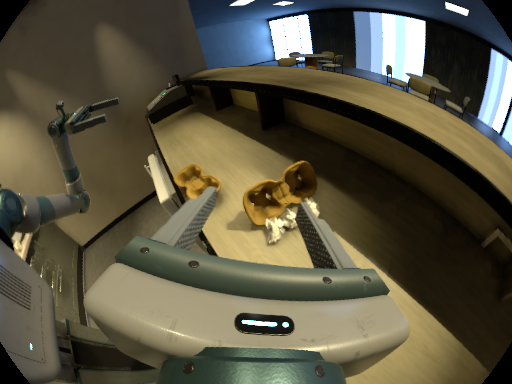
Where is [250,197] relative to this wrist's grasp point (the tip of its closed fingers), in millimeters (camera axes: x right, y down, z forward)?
(-15, 0, 245)

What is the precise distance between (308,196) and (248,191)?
0.168m

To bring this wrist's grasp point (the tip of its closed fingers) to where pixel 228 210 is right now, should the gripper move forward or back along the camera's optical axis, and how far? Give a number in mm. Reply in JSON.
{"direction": "forward", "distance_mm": 283}

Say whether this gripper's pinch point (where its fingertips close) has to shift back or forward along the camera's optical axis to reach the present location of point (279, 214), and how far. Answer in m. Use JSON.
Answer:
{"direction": "forward", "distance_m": 0.233}

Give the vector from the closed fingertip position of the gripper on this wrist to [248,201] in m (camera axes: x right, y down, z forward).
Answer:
(-0.019, 0.009, 0.225)

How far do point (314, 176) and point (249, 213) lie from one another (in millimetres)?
200

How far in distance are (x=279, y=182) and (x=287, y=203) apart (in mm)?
58

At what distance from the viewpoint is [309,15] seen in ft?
17.274

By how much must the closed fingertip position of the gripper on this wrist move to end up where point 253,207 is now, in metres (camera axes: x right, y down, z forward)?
(-0.007, 0.023, 0.222)

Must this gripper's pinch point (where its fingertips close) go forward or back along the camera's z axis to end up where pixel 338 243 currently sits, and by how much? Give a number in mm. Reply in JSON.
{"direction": "back", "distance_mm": 86}

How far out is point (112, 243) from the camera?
1593 mm

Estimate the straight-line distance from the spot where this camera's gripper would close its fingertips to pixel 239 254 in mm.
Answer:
231

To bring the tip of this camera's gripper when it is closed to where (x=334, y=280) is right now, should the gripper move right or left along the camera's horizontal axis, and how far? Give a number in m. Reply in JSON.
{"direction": "right", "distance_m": 0.035}

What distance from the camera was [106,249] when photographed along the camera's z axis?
60.76 inches

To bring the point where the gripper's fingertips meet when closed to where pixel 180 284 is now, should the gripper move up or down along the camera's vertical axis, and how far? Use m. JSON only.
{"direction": "down", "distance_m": 0.020}

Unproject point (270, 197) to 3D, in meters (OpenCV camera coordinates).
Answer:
(0.037, 0.014, 0.456)

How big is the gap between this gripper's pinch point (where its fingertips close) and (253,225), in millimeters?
245

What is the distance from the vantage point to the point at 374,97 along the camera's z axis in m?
0.367

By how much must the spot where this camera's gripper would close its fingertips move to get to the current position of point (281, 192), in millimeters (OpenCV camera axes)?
(64, -13, 245)

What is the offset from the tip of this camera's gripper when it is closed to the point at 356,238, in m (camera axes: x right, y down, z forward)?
(0.233, 0.094, 0.153)
